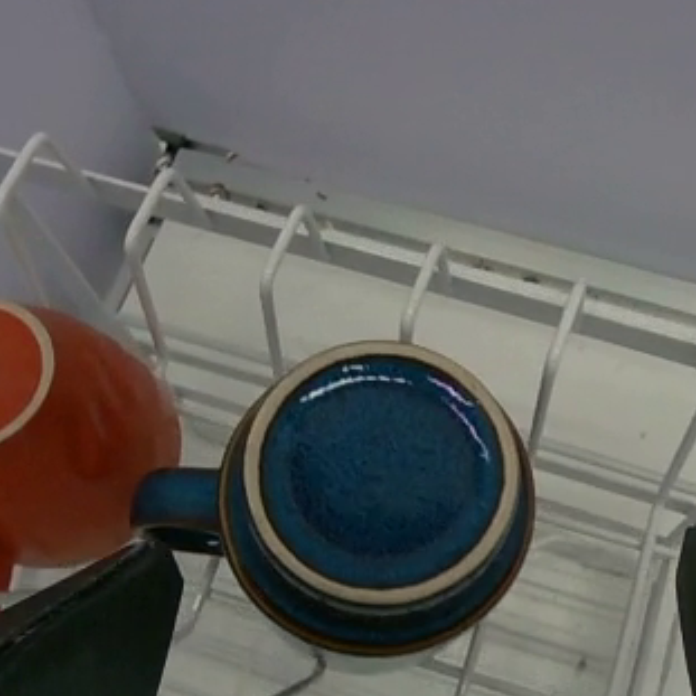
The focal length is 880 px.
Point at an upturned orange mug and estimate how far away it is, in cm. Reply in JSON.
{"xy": [23, 426], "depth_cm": 18.6}
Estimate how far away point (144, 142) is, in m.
0.558
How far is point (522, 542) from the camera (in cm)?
16.9
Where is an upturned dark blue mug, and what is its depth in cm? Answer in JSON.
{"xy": [379, 497], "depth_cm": 15.7}
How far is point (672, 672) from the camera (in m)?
0.441
